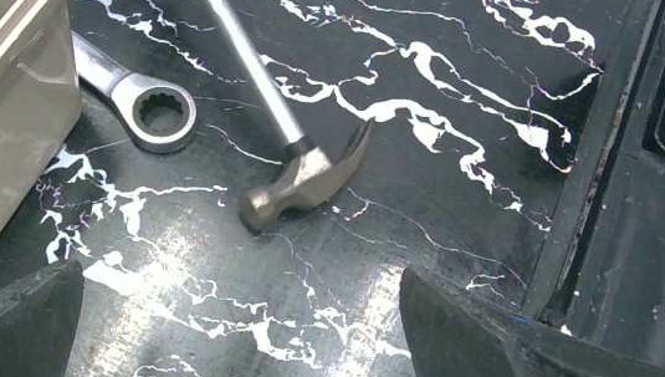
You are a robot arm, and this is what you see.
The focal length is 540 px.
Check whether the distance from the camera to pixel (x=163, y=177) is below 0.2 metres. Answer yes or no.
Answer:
no
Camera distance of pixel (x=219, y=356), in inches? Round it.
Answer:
Roughly 9 inches.
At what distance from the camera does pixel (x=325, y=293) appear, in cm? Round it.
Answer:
The depth is 26 centimetres.
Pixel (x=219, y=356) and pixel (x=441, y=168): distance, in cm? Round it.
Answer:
Close to 15 centimetres.
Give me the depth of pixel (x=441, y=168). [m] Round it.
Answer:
Close to 0.30 metres.
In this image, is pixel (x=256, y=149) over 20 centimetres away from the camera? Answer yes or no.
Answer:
yes
